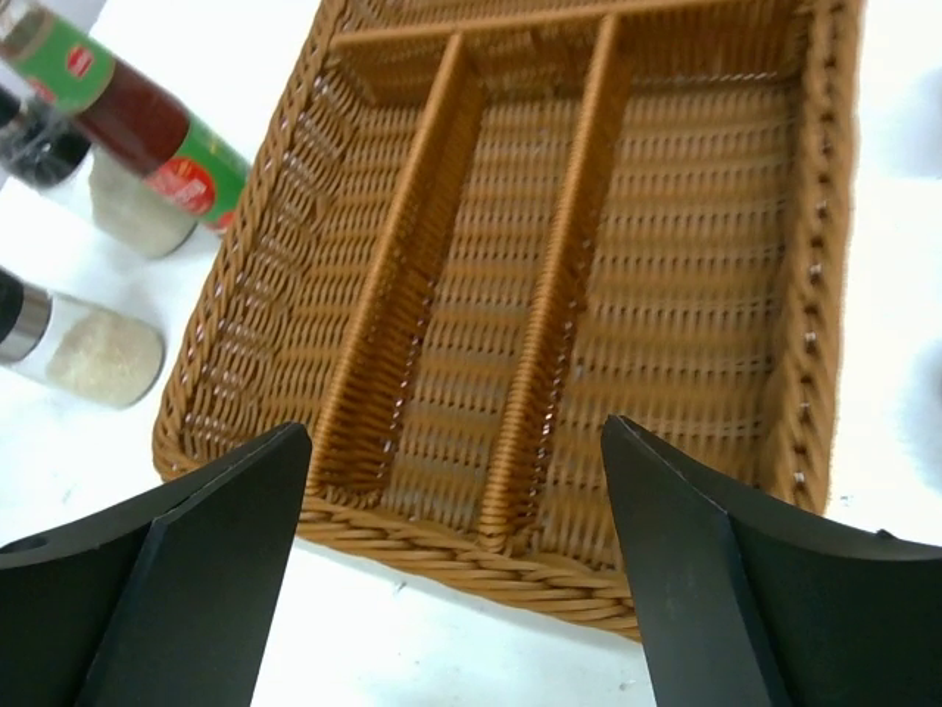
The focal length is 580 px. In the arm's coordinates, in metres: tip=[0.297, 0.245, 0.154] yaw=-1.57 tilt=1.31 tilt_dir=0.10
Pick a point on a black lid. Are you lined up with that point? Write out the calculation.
Black lid: pixel (11, 287)
Where the gripper would land if lowered vertically: (567, 508)
Offset right in the picture ≈ -0.273 m
Offset up in the picture ≈ 0.122 m
Picture right, in the arm's axes = (cos(yaw), sin(yaw)) = (cos(-1.57), sin(-1.57)) = (0.001, -1.000)
Picture up, in the arm's axes = (-sin(yaw), cos(yaw)) = (1.000, 0.001)
Move = offset right · picture right + offset up · picture up = -0.273 · (0.001, -1.000) + 0.122 · (1.000, 0.001) = (0.122, 0.273) m
New position = tip + move = (0.297, 0.245) + (0.122, 0.273) = (0.419, 0.518) m
Length of the move = √(0.122² + 0.273²) = 0.299 m
Lined up (within 0.02 m)? 0.299 ≥ 0.02, so no
